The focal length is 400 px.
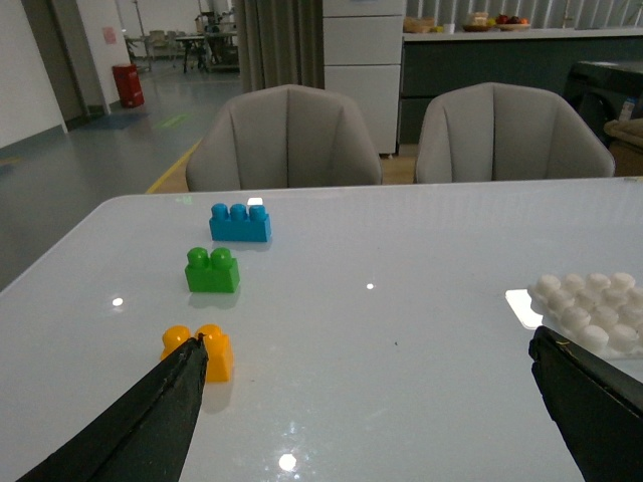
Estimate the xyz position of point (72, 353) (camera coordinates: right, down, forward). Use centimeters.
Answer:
(-29.0, 12.5, 46.4)

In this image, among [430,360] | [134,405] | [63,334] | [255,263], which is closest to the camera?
[134,405]

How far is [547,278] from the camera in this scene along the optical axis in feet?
1.742

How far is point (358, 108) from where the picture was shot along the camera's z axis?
3.289 ft

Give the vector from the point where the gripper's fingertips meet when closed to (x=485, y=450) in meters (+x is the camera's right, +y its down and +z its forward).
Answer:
(0.133, 0.154, 0.242)

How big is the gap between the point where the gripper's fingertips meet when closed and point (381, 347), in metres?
0.367

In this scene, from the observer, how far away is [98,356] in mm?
458

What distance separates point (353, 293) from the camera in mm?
541

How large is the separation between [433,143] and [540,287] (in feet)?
1.742

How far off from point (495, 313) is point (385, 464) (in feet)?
0.797

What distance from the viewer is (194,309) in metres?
0.522

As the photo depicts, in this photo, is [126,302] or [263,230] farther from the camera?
[263,230]

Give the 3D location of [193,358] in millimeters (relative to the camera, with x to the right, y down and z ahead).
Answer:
(-29, 26, 92)

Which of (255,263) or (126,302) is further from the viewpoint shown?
(255,263)

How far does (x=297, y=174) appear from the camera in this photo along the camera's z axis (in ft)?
3.400

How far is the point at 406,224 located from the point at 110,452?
0.683 m

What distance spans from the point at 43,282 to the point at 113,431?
64.9cm

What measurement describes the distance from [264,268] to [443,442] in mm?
345

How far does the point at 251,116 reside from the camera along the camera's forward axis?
1009mm

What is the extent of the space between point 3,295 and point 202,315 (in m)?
0.311

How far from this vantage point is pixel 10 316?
52.9 cm

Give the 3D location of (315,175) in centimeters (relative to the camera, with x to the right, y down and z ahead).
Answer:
(-1.4, -18.2, 102.2)

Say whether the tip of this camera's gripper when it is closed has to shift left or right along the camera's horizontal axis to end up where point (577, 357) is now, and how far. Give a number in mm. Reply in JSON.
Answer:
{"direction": "right", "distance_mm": 45}

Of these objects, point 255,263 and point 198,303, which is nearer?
point 198,303

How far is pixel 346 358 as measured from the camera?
17.33 inches

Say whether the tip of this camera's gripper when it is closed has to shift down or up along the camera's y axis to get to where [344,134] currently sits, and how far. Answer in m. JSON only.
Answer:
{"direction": "up", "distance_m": 0.294}

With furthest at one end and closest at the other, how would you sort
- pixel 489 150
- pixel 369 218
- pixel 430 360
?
pixel 489 150 → pixel 369 218 → pixel 430 360
